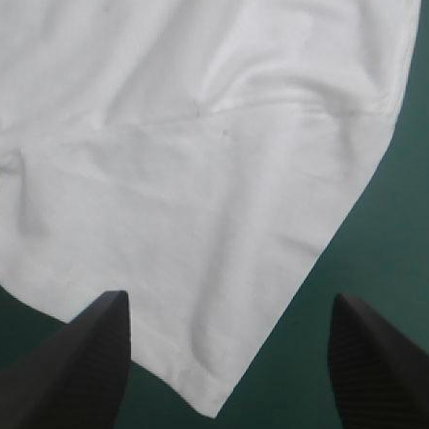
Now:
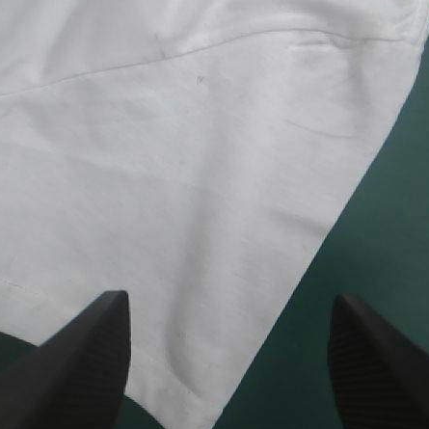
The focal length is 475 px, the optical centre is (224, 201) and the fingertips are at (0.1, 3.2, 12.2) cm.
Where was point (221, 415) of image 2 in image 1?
[232, 392]
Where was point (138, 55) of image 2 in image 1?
[179, 113]
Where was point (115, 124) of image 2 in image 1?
[157, 163]
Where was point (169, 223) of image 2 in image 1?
[196, 241]
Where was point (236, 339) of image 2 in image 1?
[246, 334]
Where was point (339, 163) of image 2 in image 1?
[331, 201]
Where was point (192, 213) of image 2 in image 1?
[214, 234]
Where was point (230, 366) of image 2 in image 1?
[240, 355]
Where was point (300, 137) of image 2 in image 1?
[301, 180]
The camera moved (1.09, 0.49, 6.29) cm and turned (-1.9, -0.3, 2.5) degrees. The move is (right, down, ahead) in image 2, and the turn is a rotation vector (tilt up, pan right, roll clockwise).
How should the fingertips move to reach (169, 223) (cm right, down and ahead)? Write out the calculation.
Same point in image 1: (196, 241)
Lens distortion: small
Corrected for the turn = (196, 241) rotated by (1.9, 0.3, -2.5) degrees = (200, 226)
Disparity in x = 200 - 169 = 31 px
Pixels from centre = 200 - 224 = -24 px
Depth = (focal length · move right - pixels from centre · move ahead) / disparity = (475 · 1.09 - (-24) · 6.29) / 31 = (517.75 - (-150.96)) / 31 = 668.71 / 31 = 21.6 cm
Right of the camera = (x - centre x) · depth / focal length = (169 - 224) · 21.6 / 475 = -2.5 cm
Down from the camera = (y - centre y) · depth / focal length = (223 - 201) · 21.6 / 475 = 1.0 cm
From the fingertips = (right, down, depth) - fingertips = (-2.5, 1.0, 21.6) - (0.1, 3.2, 12.2) = (-2.6, -2.2, 9.4) cm
Is that point where the fingertips would close? no
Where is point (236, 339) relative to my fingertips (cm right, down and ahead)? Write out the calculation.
Same point in image 1: (246, 334)
Lens distortion: small
Corrected for the turn = (246, 334) rotated by (1.9, 0.3, -2.5) degrees = (254, 316)
Disparity in y = 316 - 339 = -23 px
Pixels from centre = 316 - 201 = 115 px
Depth = (focal length · move down - pixels from centre · move ahead) / disparity = (475 · 0.49 - 115 · 6.29) / (-23) = (232.75 - 723.35) / (-23) = -490.6 / (-23) = 21.3 cm
Right of the camera = (x - centre x) · depth / focal length = (236 - 224) · 21.3 / 475 = 0.5 cm
Down from the camera = (y - centre y) · depth / focal length = (339 - 201) · 21.3 / 475 = 6.2 cm
From the fingertips = (right, down, depth) - fingertips = (0.5, 6.2, 21.3) - (0.1, 3.2, 12.2) = (0.4, 3.0, 9.1) cm
Is that point where the fingertips would close? no
